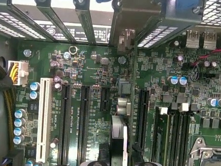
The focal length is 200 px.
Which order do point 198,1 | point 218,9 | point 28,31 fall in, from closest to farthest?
point 198,1, point 218,9, point 28,31

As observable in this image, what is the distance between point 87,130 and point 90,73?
0.203 feet

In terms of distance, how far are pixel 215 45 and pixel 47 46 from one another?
173mm

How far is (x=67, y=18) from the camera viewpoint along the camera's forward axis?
0.126 metres

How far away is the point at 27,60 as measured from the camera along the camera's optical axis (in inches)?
8.33

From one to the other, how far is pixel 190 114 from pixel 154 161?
0.065 meters

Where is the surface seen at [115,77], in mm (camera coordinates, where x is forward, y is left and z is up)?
(215, -5, 6)

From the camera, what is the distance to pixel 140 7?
0.102 meters

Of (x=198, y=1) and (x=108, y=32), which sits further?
(x=108, y=32)

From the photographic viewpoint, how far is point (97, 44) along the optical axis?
212 mm

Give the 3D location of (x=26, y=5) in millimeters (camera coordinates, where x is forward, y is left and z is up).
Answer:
(106, 45, 41)

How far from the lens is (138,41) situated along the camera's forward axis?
0.176m

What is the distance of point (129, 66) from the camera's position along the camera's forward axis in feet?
0.704

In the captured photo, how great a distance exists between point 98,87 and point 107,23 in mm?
94

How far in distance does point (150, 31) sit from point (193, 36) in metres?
0.087

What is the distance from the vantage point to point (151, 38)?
15.8 cm

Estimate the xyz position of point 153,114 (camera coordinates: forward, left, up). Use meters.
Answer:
(0.217, -0.046, -0.034)

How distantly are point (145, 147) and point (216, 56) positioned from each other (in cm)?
12.6

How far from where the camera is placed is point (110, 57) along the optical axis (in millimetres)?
215

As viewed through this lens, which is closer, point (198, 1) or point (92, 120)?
point (198, 1)

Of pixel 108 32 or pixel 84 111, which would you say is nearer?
pixel 108 32

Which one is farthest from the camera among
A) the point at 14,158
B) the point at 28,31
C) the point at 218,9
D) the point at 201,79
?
the point at 201,79

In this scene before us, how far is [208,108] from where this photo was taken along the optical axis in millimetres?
219
